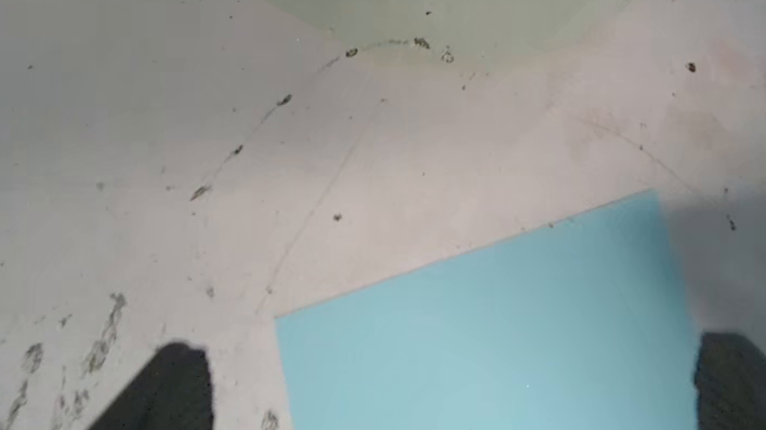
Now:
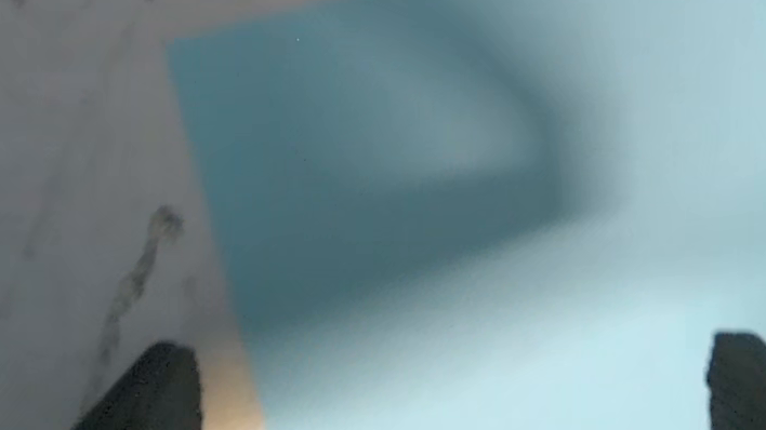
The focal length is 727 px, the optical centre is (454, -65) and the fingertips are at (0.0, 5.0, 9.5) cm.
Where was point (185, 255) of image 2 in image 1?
out of view
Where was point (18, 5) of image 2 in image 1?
[211, 297]
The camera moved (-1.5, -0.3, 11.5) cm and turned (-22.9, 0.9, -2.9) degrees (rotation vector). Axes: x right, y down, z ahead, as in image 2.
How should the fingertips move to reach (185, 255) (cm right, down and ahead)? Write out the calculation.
Same point in image 1: out of view, so can't triangulate
Depth ≈ 9.6 cm
Right of the camera ≈ -3.5 cm
Down from the camera ≈ 3.9 cm
Offset = (right, down, depth) − fingertips = (-3.5, 3.9, 9.6) − (0.0, 5.0, 9.5) = (-3.5, -1.1, 0.1) cm
Between the fingers? maybe
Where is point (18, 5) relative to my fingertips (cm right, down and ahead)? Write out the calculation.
Same point in image 1: (211, 297)
Lens distortion: small
Corrected for the turn = (211, 297) rotated by (22.9, -0.9, 2.9) degrees = (214, -30)
Parallax in x = 214 − 18 = 196 px
Pixels from centre = 214 − 454 = -240 px
Depth = (focal length × move right − pixels from centre × move ahead) / parallax = (727 × (-1.5) − (-240) × 11.5) / 196 = (-1090.5 − (-2760)) / 196 = 1669.5 / 196 = 8.5 cm
Right of the camera = (x − centre x) × depth / focal length = (18 − 454) × 8.5 / 727 = -5.1 cm
Down from the camera = (y − centre y) × depth / focal length = (5 − (-65)) × 8.5 / 727 = 0.8 cm
Offset = (right, down, depth) − fingertips = (-5.1, 0.8, 8.5) − (0.0, 5.0, 9.5) = (-5.1, -4.2, -1.0) cm
Between the fingers? no
